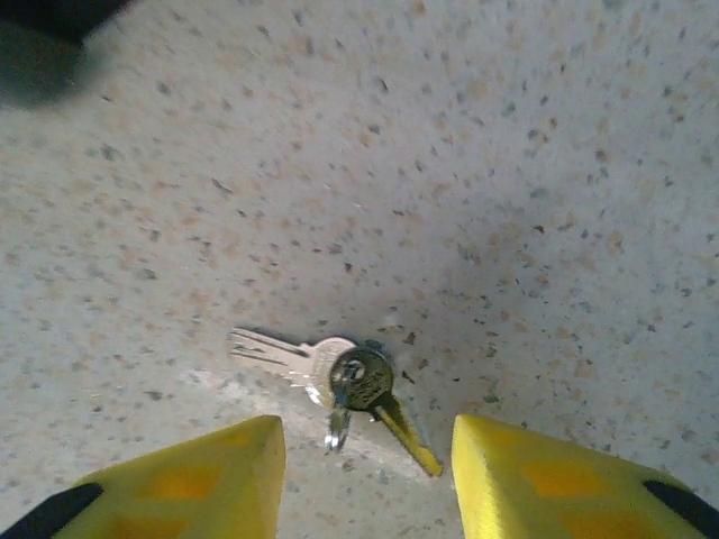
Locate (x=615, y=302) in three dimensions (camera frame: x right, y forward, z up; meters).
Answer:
(0.057, 0.099, -0.006)

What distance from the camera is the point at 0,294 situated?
5.77 inches

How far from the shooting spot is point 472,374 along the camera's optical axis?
108 mm

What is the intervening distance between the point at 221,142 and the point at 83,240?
0.186 feet

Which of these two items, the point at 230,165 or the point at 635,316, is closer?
the point at 635,316

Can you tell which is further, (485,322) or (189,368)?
(189,368)

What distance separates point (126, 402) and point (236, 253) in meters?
0.062

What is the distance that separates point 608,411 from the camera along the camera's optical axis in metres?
0.101

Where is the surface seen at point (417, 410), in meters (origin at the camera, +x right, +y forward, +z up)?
(0.014, 0.112, -0.035)

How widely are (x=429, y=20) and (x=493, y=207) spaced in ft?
0.155

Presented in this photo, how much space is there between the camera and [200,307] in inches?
4.99

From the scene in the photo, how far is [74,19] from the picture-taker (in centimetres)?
11.8

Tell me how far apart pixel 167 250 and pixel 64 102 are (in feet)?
0.190

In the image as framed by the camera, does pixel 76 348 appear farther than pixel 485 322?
Yes

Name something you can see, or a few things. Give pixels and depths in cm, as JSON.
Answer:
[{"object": "key", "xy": [290, 358], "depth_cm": 12.1}, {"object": "table", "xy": [506, 168], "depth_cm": 10.3}]

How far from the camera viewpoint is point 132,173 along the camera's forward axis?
129 mm

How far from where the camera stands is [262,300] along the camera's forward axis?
0.398 ft

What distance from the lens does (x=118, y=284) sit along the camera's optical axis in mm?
134
